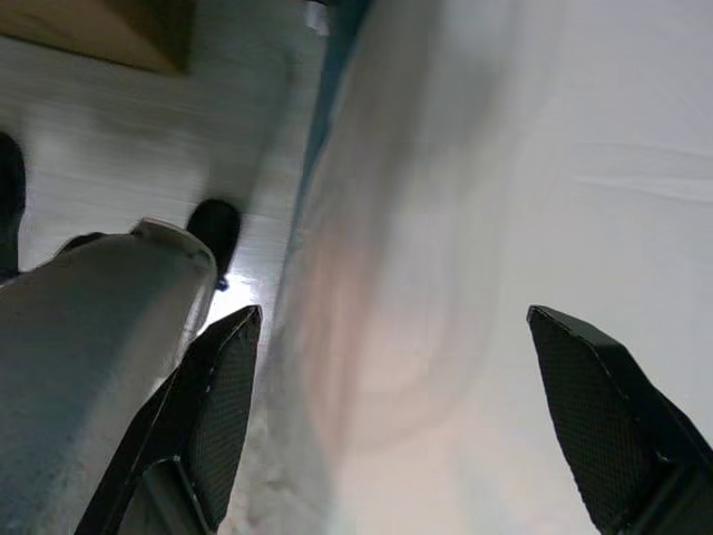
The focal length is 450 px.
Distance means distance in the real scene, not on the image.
distance from the spot at pixel (558, 357) to the spot at pixel (609, 453) is roughly 0.9 inches
Relative to the camera, the spot at pixel (558, 357) sits at a depth of 3.9 inches.
In terms of distance to the camera, between the spot at pixel (588, 463) and the spot at pixel (441, 31) the larger belongs to the spot at pixel (441, 31).
The distance separating the spot at pixel (441, 31) and the spot at pixel (252, 162) is roughly 17.4 inches.
Along the camera's viewing axis, the spot at pixel (686, 496) is 2.7 inches out.
